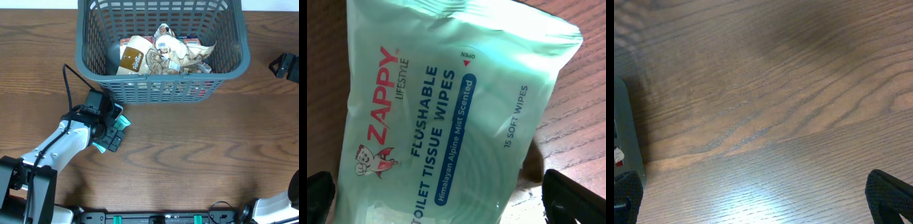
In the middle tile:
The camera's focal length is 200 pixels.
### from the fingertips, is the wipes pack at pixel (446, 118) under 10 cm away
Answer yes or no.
yes

